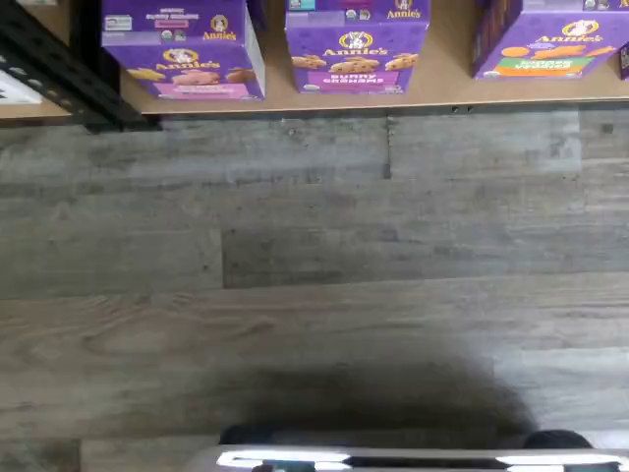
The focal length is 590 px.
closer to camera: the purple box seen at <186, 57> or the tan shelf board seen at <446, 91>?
the purple box
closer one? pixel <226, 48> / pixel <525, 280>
pixel <226, 48>
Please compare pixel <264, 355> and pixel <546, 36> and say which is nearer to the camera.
pixel <546, 36>
